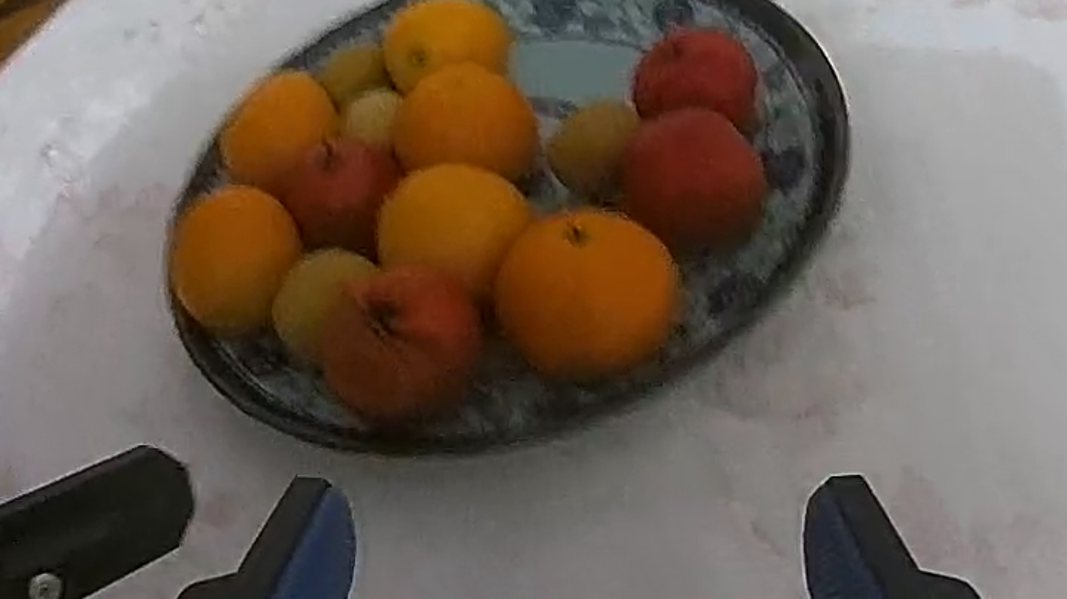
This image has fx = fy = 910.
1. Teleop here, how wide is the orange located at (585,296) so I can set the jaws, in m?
0.035
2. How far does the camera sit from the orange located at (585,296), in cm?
16.9
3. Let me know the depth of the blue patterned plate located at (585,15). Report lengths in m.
0.272
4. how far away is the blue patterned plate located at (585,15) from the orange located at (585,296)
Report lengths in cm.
13.1
